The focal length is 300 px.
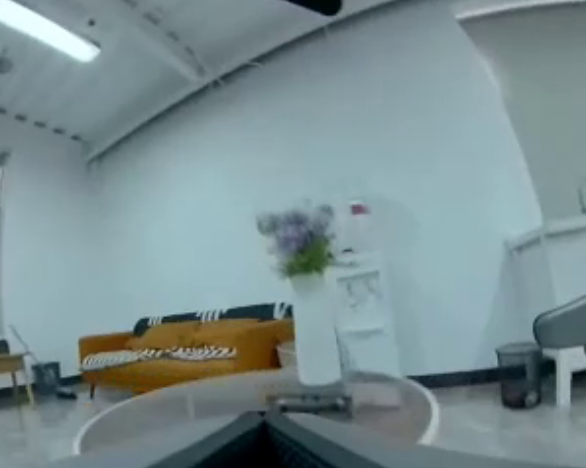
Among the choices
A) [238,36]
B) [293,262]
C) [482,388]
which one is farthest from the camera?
[238,36]

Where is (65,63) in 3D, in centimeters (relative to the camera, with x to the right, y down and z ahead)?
(-196.8, -159.5, 204.6)

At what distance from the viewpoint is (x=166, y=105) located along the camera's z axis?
269.5 centimetres

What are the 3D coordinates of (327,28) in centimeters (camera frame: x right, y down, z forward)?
(32.1, -173.6, 228.9)

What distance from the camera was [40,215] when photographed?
2.57 meters

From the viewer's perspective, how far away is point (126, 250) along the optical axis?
2.81 meters

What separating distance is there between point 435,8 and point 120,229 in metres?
3.55

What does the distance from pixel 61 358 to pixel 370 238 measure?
3203mm

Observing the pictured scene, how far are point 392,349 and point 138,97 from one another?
10.619 ft

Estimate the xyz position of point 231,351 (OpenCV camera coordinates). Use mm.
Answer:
(-362, 698, 1652)

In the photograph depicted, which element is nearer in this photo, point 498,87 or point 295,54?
point 498,87

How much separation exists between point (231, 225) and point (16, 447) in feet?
6.88

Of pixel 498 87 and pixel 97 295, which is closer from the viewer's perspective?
pixel 498 87

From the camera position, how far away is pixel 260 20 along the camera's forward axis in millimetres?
2227

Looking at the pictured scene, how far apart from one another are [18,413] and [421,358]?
2.90 m

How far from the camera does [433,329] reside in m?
1.69

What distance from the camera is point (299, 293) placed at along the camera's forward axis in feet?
2.06

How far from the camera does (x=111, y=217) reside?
2993mm

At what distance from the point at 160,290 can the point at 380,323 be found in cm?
199.7

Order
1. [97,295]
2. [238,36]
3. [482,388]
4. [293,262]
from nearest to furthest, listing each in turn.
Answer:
1. [293,262]
2. [482,388]
3. [238,36]
4. [97,295]

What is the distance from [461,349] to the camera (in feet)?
5.28

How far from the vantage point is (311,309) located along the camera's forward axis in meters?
0.61
